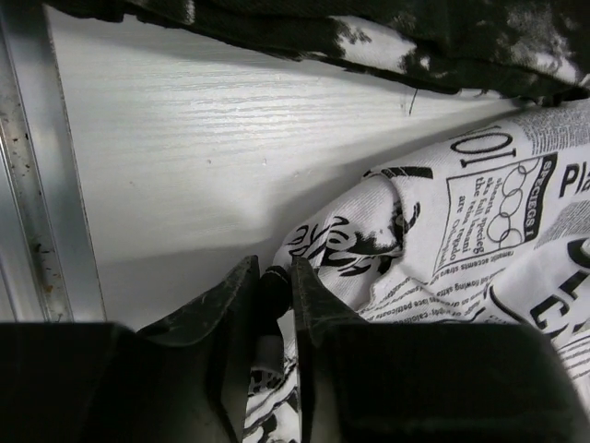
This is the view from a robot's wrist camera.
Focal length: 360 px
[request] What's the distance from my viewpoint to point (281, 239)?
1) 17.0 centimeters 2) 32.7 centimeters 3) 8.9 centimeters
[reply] 1
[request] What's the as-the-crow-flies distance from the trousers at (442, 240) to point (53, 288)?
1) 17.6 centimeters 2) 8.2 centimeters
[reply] 1
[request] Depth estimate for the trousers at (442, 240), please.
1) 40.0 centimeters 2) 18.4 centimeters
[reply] 2
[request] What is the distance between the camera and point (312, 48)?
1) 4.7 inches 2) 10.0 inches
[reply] 1
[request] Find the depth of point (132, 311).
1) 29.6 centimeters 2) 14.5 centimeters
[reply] 2
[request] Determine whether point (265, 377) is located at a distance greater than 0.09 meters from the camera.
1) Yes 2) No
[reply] 1
